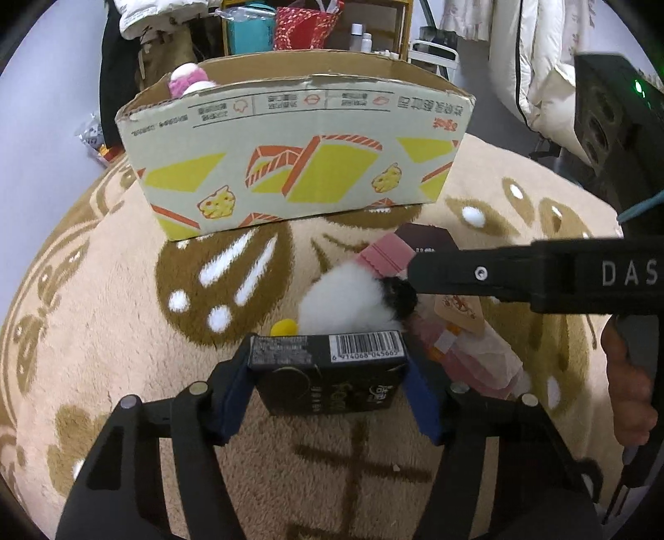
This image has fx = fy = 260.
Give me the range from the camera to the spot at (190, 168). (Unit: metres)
Maybe 0.131 metres.

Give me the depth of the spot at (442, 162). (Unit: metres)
About 0.181 metres.

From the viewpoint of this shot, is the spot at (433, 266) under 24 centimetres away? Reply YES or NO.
YES

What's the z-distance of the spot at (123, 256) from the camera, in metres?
Roughly 0.168 metres.

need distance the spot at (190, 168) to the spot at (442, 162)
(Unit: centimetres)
That's roughly 18.6 centimetres.

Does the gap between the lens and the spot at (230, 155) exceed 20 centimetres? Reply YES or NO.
NO

